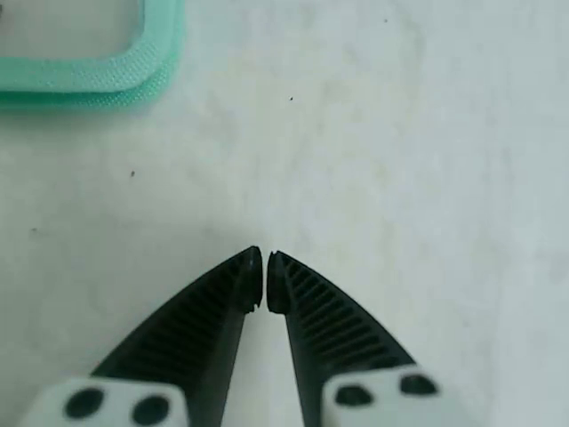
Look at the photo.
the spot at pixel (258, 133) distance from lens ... 167 millimetres
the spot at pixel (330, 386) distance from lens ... 78 millimetres
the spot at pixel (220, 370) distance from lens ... 94 millimetres
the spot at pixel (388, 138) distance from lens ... 170 millimetres
